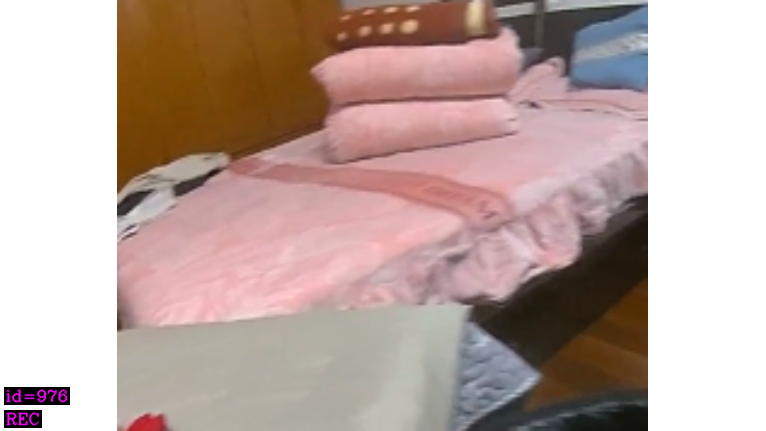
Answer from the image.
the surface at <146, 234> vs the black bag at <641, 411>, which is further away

the surface at <146, 234>

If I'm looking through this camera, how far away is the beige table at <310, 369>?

0.48 meters

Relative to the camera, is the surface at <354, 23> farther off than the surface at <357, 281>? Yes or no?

yes

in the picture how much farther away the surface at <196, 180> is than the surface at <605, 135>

0.58 meters

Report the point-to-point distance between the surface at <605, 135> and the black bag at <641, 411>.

1.23 meters

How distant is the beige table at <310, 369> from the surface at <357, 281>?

0.37 meters

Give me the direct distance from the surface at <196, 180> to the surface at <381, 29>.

0.96 meters

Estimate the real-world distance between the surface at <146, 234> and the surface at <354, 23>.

0.88 meters

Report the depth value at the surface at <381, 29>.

1.47 meters

